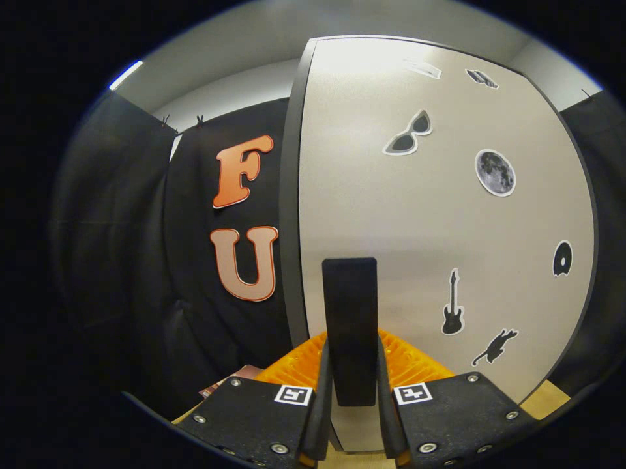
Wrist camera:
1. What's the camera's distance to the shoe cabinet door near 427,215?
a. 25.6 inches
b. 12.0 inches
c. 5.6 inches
c. 5.6 inches
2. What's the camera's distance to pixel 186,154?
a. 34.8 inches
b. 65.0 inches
a. 34.8 inches
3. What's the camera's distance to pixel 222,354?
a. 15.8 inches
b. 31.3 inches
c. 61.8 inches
b. 31.3 inches
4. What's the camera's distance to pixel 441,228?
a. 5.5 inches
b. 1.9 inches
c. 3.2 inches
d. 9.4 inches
a. 5.5 inches
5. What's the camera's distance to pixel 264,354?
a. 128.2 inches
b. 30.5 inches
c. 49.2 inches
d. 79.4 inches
b. 30.5 inches
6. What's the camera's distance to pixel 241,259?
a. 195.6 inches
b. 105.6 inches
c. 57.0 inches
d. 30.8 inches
d. 30.8 inches
